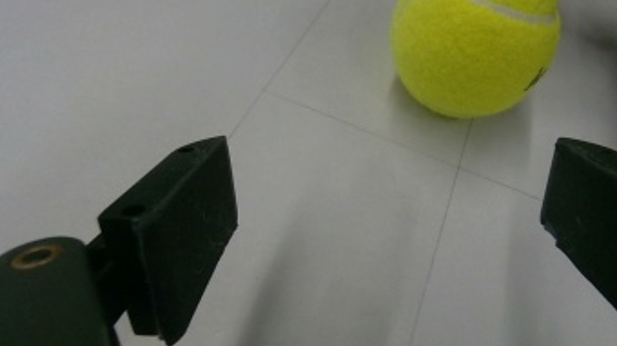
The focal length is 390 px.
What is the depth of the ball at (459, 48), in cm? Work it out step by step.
Real size ≈ 6.0 cm
Edges: (392, 48), (556, 48)
Size in pixels = 556 − 392 = 164 px
Distance from the camera = focal length × real size ÷ size in pixels = 390 × 6.0 ÷ 164 = 14.3 cm
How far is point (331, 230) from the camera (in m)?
0.144
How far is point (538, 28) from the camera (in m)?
0.133
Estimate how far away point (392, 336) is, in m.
0.129
